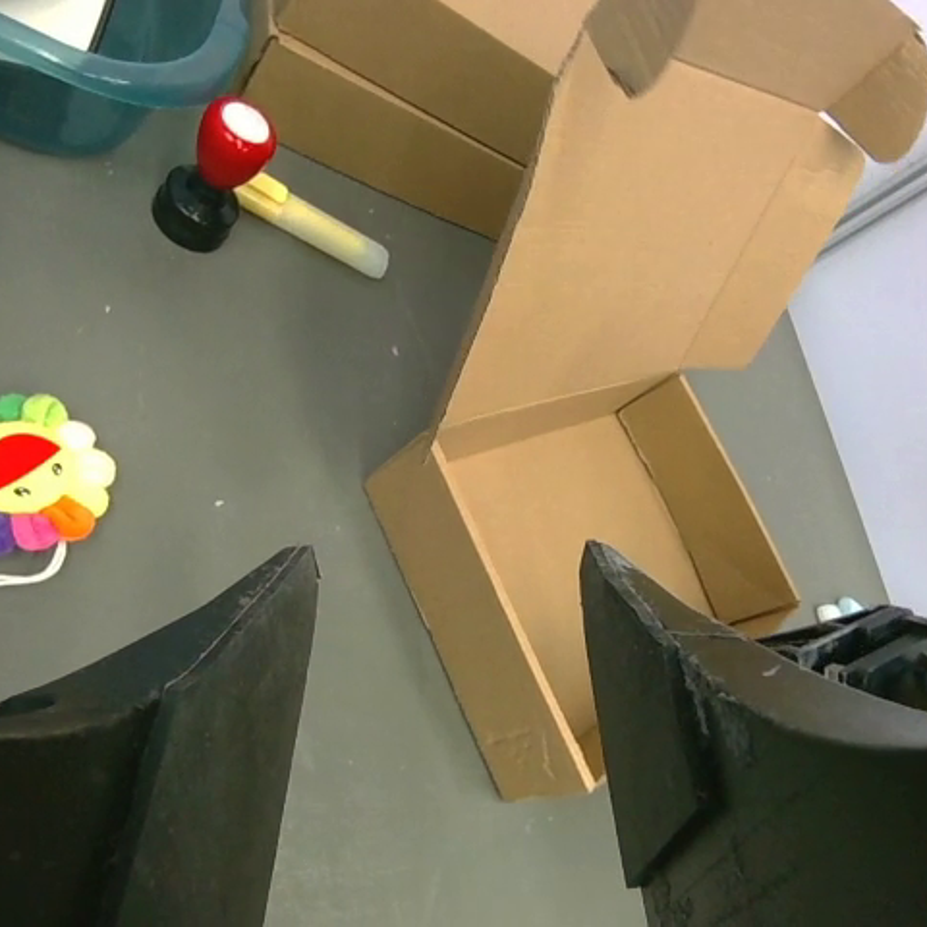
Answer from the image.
### If a hook dragged the paper box near (690, 182) horizontally until it lined up with the picture's centre, would it move right or left?
Left

### In a list sorted by increasing x-coordinate, would an object exactly at the image centre come before or after the paper box near (690, 182)?
Before

### Would the yellow marker near (265, 197) appear on the left or right if this photo were shown mirrored?
Right

